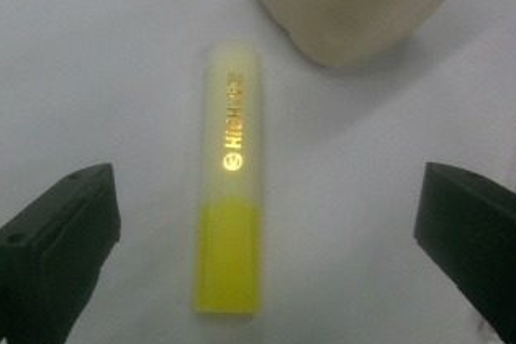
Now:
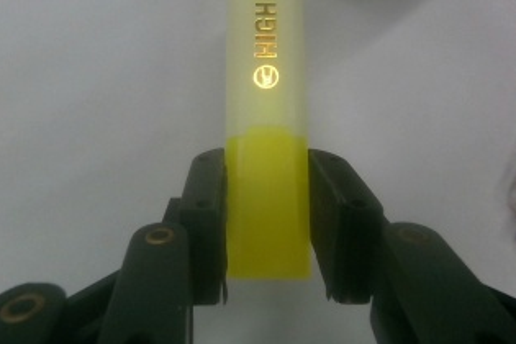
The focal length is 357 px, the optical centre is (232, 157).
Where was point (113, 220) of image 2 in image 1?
hidden
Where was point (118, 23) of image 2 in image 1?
[115, 85]
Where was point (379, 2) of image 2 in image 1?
[363, 87]
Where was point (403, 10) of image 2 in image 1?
[385, 96]
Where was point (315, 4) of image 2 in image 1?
[304, 83]
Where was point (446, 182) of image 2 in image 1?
[416, 267]
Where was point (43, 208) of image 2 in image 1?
hidden
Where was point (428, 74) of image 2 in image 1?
[404, 159]
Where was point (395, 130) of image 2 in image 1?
[371, 212]
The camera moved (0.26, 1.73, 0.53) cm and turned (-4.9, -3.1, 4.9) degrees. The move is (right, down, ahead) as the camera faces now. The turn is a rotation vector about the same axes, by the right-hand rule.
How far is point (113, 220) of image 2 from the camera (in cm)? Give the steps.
Match in image 1: hidden, so can't triangulate
Estimated depth ≈ 13.6 cm
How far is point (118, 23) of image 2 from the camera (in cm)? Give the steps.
Match in image 1: (115, 85)
Lens distortion: small
With the camera's turn undone = (115, 85) rotated by (4.9, 3.1, -4.9) degrees = (127, 64)
Parallax in y = 64 − 23 = 41 px
Pixels from centre = 64 − 157 = -93 px
Depth = (focal length × move down − pixels from centre × move ahead) ÷ parallax = (357 × 1.73 − (-93) × 0.53) ÷ 41 = (617.61 − (-49.29)) ÷ 41 = 666.9 ÷ 41 = 16.3 cm
